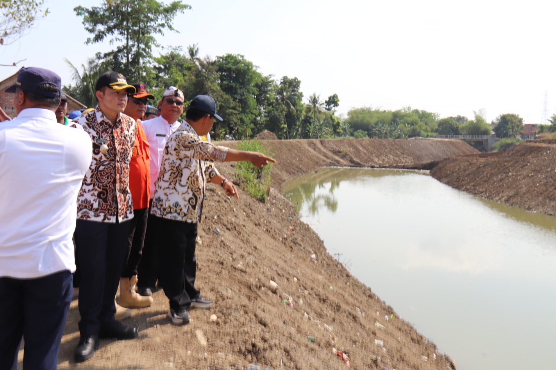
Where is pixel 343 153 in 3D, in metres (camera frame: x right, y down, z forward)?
(5.59, -2.67, 37.80)

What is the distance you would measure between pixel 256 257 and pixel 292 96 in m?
38.9

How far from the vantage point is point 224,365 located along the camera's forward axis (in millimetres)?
2877

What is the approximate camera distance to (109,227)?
9.22ft

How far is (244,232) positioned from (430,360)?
10.7ft

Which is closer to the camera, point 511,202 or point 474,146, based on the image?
point 511,202

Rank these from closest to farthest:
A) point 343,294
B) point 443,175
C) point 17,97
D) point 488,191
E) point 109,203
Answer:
point 17,97
point 109,203
point 343,294
point 488,191
point 443,175

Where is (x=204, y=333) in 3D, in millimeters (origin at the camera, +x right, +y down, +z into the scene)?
(-546, 1107, 3230)

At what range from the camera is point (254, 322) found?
11.8ft

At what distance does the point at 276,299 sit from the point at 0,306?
3098 millimetres

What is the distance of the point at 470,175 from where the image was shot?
25.0 m

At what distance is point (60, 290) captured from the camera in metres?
1.91

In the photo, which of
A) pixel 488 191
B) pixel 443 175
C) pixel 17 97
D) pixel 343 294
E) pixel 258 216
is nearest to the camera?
pixel 17 97

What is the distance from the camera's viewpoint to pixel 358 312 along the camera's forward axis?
5.56 m

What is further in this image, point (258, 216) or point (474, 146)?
point (474, 146)

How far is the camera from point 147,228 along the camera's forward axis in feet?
12.2

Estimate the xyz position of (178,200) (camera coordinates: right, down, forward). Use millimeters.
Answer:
(-715, 110, 3119)

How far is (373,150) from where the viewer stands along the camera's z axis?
137 ft

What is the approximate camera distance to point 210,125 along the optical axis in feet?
10.7

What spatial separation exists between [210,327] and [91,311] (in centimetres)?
92

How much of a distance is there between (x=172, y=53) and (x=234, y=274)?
30.3 m

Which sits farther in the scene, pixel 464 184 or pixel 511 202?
pixel 464 184

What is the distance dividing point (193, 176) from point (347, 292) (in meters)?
3.89
